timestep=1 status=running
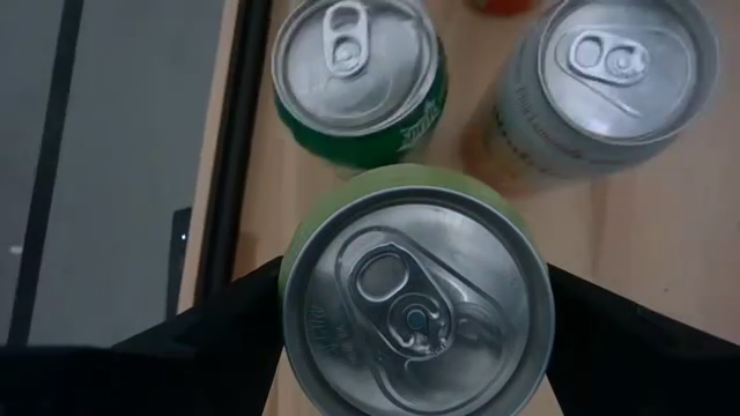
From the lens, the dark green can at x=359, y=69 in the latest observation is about 115mm away.
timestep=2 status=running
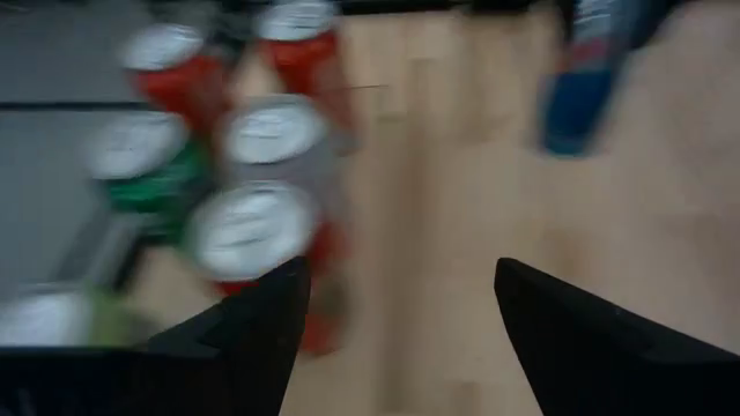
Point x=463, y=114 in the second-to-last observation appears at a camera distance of 234mm.
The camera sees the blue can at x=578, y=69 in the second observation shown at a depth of 237mm.
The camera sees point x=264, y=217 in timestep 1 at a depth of 270mm.
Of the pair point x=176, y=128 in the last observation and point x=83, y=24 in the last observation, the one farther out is point x=83, y=24 in the last observation.
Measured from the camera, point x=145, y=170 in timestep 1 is 1160mm away.
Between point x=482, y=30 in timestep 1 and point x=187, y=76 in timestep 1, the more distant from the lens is point x=187, y=76 in timestep 1.
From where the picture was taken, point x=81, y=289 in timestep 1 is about 1152mm away.
